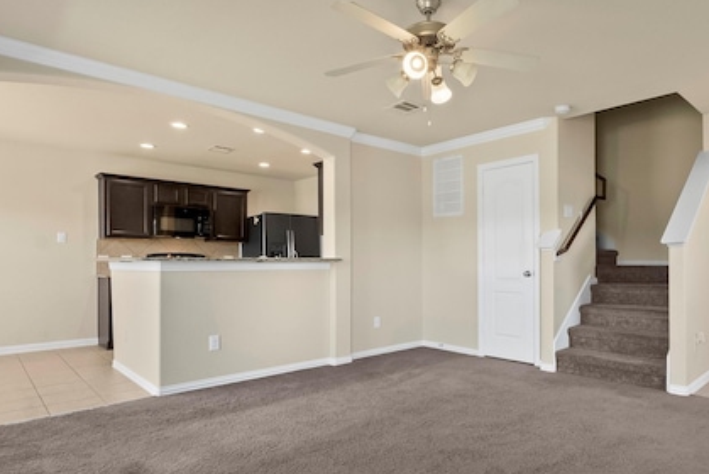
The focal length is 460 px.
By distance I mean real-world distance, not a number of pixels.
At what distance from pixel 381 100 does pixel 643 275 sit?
3.37m

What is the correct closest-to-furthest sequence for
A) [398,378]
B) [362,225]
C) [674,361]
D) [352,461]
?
[352,461]
[674,361]
[398,378]
[362,225]

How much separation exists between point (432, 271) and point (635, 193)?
8.93ft

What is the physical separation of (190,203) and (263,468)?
5.41 metres

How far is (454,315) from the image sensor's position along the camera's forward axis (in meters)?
5.38

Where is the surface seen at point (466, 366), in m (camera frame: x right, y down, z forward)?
(1.16, 1.33, 4.51)

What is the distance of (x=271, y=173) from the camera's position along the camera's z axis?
7917 millimetres

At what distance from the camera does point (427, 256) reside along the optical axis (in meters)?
5.76

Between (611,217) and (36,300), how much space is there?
7.38 m

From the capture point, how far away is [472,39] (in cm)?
296

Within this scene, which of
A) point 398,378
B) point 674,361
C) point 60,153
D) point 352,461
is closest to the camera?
point 352,461

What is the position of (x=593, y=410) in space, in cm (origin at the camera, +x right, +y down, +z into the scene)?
(171, 124, 301)

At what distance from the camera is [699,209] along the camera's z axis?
11.6 ft

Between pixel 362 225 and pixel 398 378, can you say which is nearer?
pixel 398 378

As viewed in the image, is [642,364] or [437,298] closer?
[642,364]

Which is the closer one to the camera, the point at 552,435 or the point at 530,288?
the point at 552,435

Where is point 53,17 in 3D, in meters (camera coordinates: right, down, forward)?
(-1.72, -1.26, 3.04)

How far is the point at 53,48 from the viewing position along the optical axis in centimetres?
345

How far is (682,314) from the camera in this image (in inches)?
130

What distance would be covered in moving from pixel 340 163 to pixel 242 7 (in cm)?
234

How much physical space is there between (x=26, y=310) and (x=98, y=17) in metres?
4.63

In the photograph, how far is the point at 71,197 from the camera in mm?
6583

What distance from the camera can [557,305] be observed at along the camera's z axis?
4.31m
